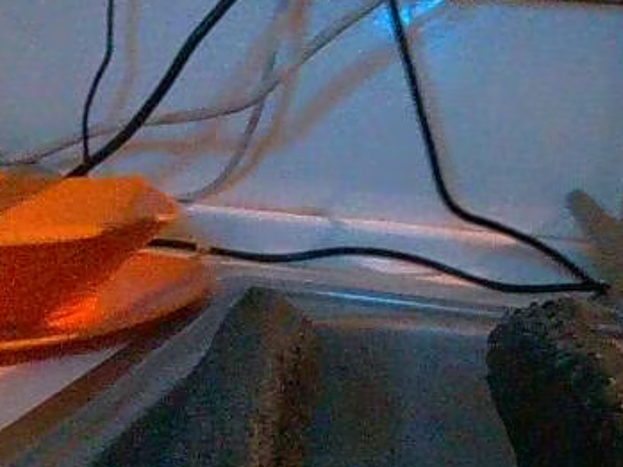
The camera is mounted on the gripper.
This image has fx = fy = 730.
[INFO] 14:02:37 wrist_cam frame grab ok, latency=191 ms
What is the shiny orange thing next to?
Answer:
It is next to some black cables.
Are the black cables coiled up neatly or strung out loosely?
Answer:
Strung out loosely
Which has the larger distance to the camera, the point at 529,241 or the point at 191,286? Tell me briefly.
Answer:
The point at 529,241.
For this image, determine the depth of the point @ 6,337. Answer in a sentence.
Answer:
The depth is 13.4 in.
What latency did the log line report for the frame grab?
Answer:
The log reported a latency of 191 ms.
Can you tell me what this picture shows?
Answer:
A dim, grainy close-up of black and pale cables running along a whitish surface, with a glossy orange object on the left and dark, rough-textured shapes at the bottom.
